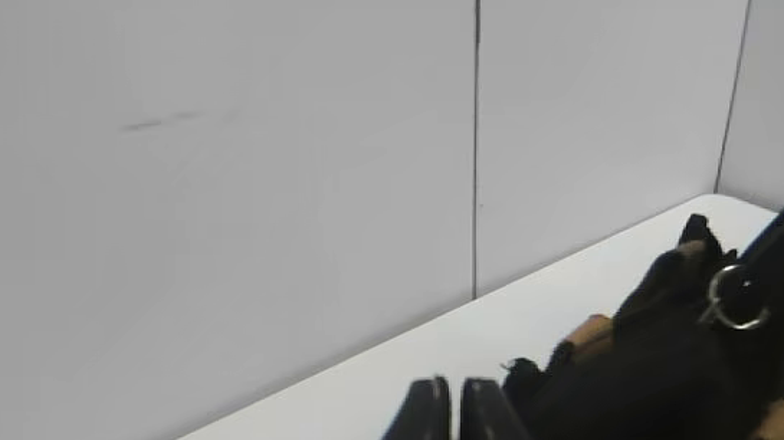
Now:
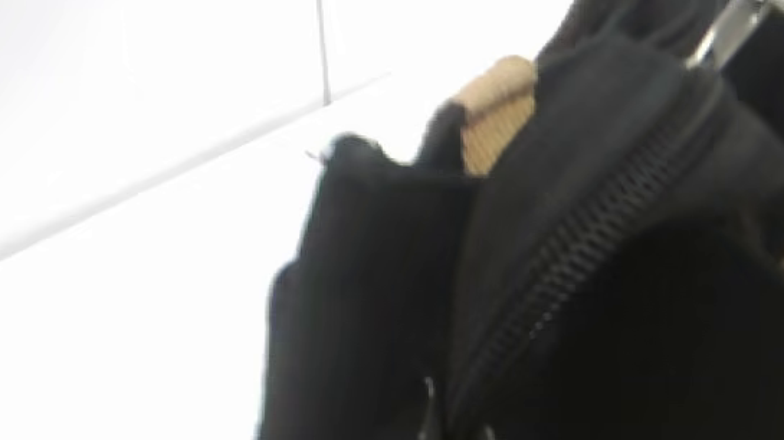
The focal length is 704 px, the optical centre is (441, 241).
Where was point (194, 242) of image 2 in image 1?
[375, 396]
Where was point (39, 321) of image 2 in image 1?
out of view
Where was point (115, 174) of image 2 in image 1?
[323, 339]
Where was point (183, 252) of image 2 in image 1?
[366, 403]
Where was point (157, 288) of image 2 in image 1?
[347, 429]
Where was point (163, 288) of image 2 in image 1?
[351, 430]
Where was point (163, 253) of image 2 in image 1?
[352, 403]
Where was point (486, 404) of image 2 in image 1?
on the gripper
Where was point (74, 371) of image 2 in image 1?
out of view
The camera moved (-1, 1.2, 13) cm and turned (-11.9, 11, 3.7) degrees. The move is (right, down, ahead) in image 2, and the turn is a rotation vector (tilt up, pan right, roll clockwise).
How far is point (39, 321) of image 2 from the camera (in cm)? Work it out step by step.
In image 1: out of view, so can't triangulate
Depth ≈ 35.8 cm
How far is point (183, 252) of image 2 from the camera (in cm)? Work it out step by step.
In image 1: (366, 403)
Lens distortion: small
Corrected for the turn = (366, 403) rotated by (11.9, -11, -3.7) degrees = (234, 266)
Parallax in x = 234 − 183 = 51 px
Pixels from centre = 234 − 441 = -207 px
Depth = (focal length × move right − pixels from centre × move ahead) / parallax = (704 × (-1) − (-207) × 13) / 51 = (-704 − (-2691)) / 51 = 1987 / 51 = 39.0 cm
